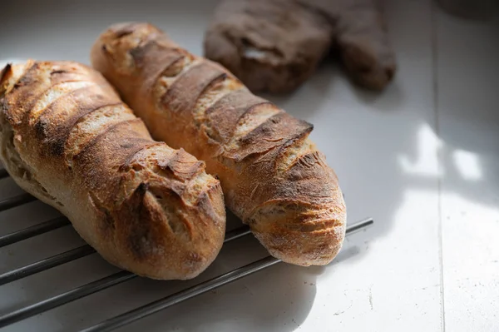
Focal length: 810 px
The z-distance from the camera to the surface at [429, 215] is 0.69 meters.
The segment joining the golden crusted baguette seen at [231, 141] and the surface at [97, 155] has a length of 0.11 meters.
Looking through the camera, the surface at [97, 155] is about 0.61 meters away.
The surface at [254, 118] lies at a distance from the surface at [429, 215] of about 0.18 meters.
